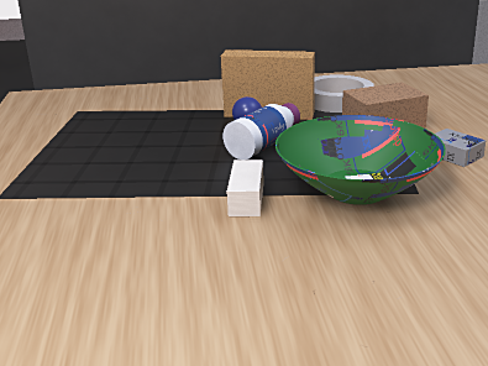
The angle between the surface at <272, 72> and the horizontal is 90 degrees.
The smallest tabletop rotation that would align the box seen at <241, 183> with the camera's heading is 5 degrees.
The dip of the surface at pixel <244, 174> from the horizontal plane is 0 degrees.
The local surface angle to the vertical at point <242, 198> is 0 degrees.
